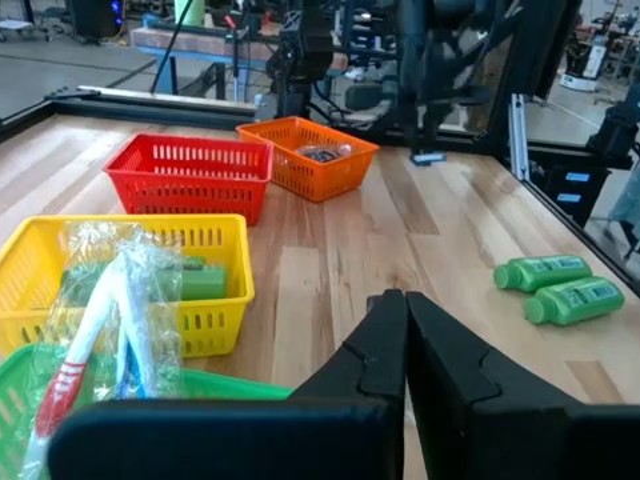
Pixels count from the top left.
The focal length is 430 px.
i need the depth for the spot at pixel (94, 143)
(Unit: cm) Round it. 63 cm.
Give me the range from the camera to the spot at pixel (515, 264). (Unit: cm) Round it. 39 cm.
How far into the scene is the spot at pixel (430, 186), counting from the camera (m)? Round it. 0.61 m.
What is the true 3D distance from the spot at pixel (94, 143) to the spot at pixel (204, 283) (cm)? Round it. 44 cm.
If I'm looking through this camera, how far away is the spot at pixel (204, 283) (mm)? 302 mm.
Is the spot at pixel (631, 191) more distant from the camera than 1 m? Yes.
